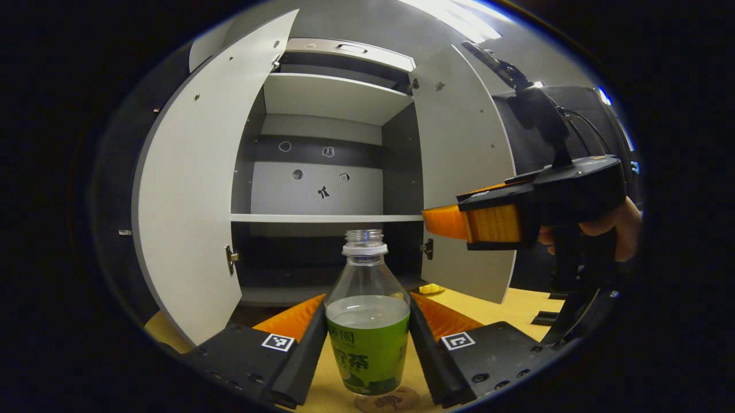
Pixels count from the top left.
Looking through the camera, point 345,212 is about 69.1 cm away.
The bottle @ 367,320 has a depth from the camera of 9.1 cm.
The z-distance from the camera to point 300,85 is 42.3 cm.
